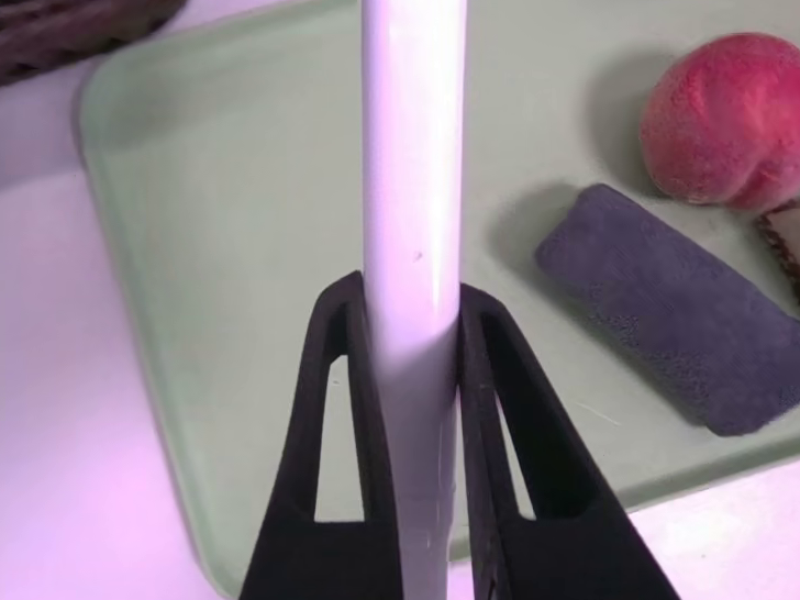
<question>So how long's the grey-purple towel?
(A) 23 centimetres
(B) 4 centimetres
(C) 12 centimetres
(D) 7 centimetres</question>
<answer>C</answer>
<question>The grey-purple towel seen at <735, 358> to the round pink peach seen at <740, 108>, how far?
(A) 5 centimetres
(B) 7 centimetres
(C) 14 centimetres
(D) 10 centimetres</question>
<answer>D</answer>
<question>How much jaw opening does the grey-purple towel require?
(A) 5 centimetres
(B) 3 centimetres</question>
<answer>A</answer>
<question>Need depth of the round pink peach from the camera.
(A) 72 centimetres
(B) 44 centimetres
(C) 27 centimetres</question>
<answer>C</answer>
